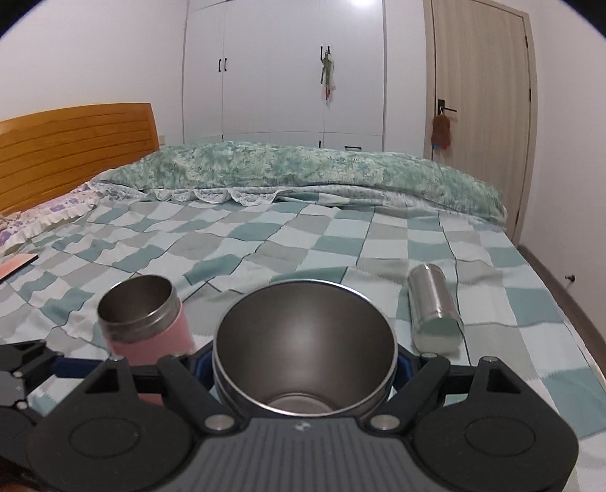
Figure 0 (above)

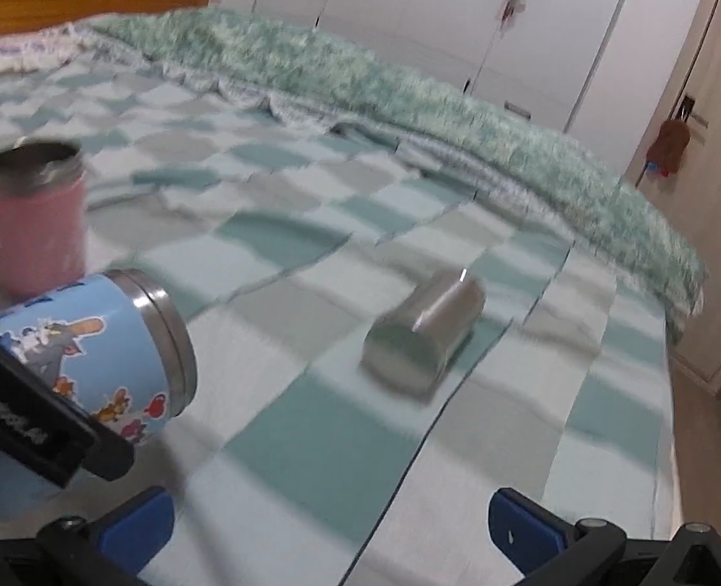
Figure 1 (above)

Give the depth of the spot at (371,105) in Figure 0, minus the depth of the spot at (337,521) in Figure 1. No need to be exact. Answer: 147 cm
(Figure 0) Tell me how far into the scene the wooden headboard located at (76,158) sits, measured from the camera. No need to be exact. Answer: approximately 116 cm
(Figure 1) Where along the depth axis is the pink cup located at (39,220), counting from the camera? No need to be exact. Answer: approximately 29 cm
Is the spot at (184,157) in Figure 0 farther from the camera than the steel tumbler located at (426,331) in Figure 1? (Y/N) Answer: Y
